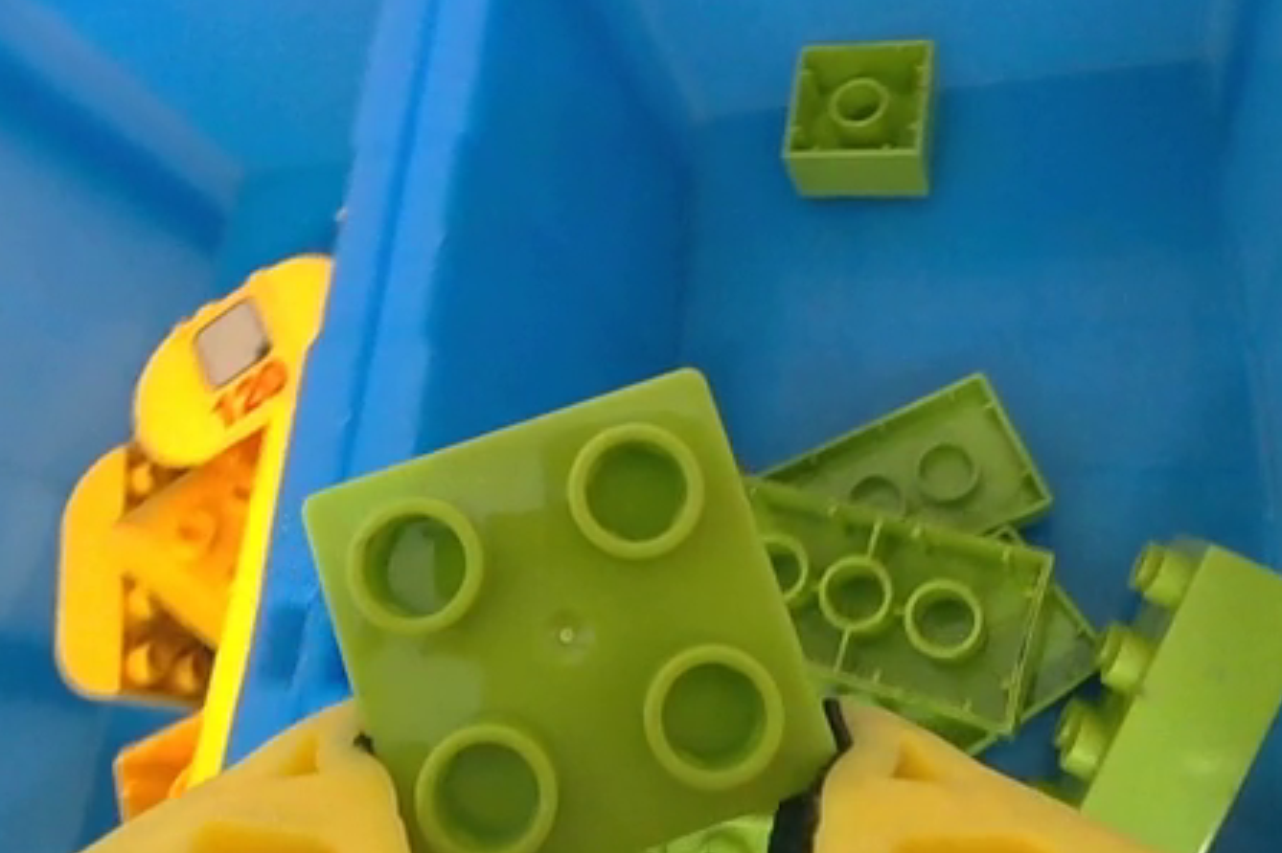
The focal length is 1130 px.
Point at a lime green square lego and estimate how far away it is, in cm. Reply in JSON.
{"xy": [570, 641], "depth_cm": 8.1}
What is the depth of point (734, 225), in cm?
28.7
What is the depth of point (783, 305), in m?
0.274
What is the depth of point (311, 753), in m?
0.083
